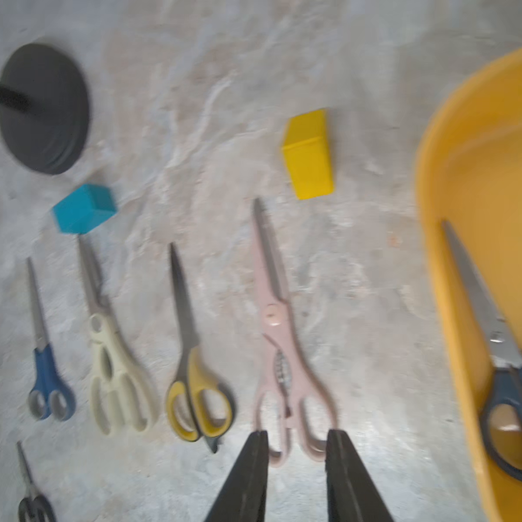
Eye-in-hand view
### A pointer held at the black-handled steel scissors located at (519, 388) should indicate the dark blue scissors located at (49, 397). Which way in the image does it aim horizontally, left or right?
Left

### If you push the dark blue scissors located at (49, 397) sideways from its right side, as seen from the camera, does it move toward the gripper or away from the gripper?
Away from the gripper

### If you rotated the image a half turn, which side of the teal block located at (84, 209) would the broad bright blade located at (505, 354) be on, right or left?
Left

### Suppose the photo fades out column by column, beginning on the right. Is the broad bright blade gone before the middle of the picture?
Yes

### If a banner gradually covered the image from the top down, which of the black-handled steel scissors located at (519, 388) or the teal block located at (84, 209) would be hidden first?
The teal block

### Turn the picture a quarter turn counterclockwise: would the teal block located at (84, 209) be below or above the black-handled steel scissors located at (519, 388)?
Below

